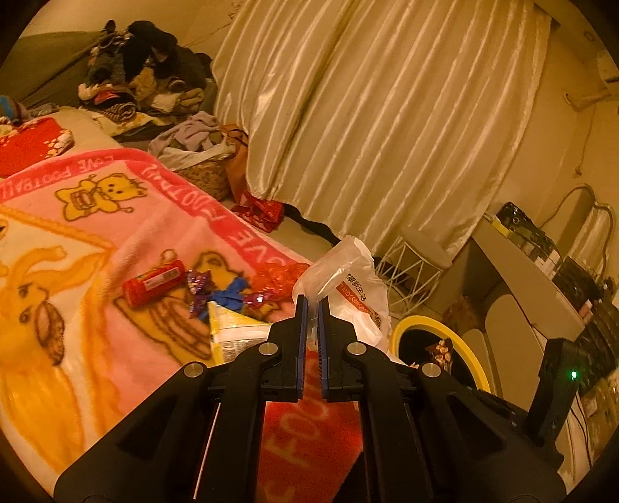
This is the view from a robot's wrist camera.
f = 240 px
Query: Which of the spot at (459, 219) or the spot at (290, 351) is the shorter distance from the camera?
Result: spot at (290, 351)
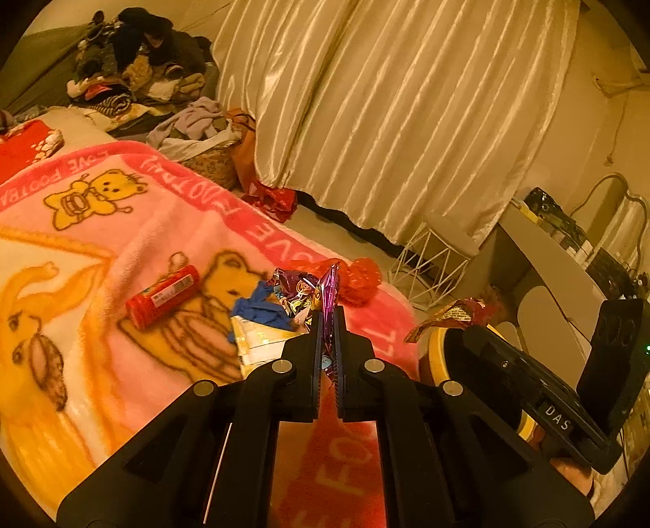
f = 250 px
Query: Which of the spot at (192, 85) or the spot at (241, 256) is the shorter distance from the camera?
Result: spot at (241, 256)
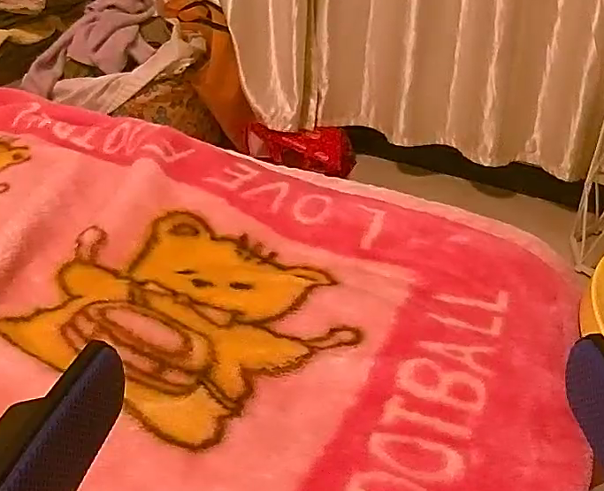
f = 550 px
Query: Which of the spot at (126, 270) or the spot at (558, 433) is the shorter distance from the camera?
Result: spot at (558, 433)
